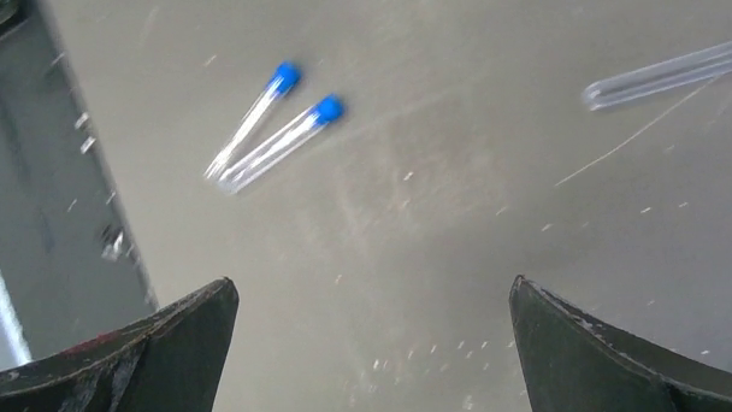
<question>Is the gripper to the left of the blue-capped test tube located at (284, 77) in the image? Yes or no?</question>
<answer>No</answer>
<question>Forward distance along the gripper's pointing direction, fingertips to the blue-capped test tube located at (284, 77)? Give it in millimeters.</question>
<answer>Approximately 154 millimeters.</answer>
